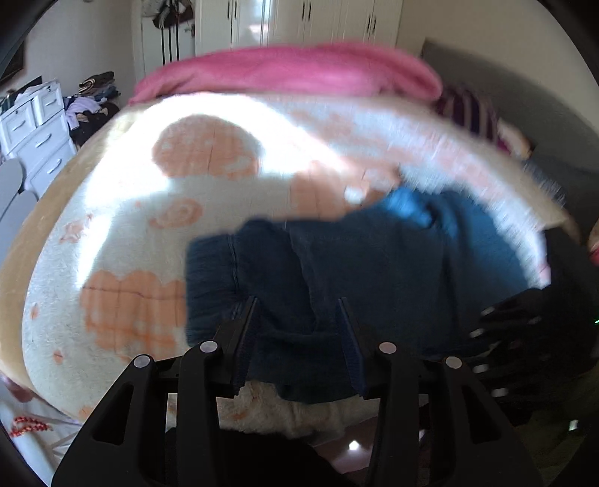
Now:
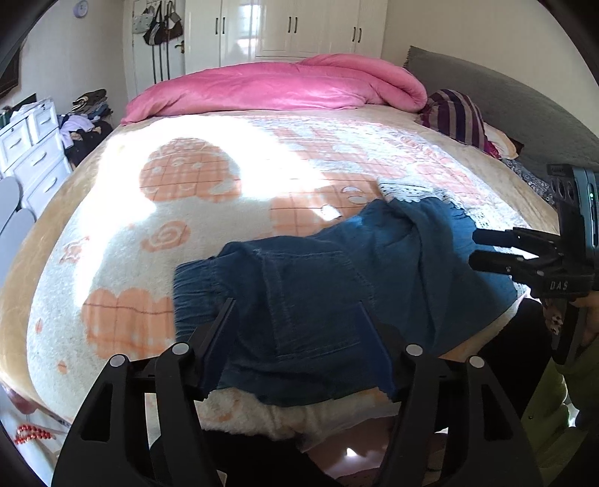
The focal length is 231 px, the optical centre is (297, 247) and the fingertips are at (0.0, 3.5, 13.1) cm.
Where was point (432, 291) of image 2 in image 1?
[456, 284]
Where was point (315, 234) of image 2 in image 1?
[339, 217]
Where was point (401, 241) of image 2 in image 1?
[427, 230]
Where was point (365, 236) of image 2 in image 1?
[392, 223]
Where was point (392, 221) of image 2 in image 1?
[417, 209]
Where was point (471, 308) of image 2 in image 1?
[490, 303]
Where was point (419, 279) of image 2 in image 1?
[443, 270]
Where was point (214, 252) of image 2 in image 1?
[230, 230]
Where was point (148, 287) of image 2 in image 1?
[155, 269]
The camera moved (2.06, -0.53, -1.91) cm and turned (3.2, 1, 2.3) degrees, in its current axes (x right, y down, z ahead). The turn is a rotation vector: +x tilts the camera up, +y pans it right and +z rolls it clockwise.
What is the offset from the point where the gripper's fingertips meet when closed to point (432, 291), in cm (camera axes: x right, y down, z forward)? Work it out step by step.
Same point in image 1: (456, 284)
Lens distortion: too large to triangulate
Depth ≈ 23.6 cm
Right of the camera ≈ 16.1 cm
Down from the camera ≈ 5.3 cm
Offset = (right, down, depth) - fingertips = (16.1, 5.3, 23.6) - (0.0, 3.5, 13.1) = (16.1, 1.8, 10.5) cm
Between the fingers? no
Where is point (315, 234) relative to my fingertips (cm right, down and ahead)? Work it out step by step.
Same point in image 1: (339, 217)
Lens distortion: small
Without the rotation = (339, 217) rotated by (-3.2, -1, -2.3) degrees = (334, 229)
Shift in x = 334 - 315 = 19 px
Pixels from centre = 334 - 297 = 37 px
Depth = (focal length × move right - pixels from centre × move ahead) / shift = (231 × 2.06 - 37 × (-1.91)) / 19 = (475.86 - (-70.67)) / 19 = 546.53 / 19 = 28.8 cm
Right of the camera = (x - centre x) × depth / focal length = (315 - 297) × 28.8 / 231 = 2.2 cm
Down from the camera = (y - centre y) × depth / focal length = (234 - 247) × 28.8 / 231 = -1.6 cm
Offset = (right, down, depth) - fingertips = (2.2, -1.6, 28.8) - (0.0, 3.5, 13.1) = (2.2, -5.1, 15.7) cm
Between the fingers? no
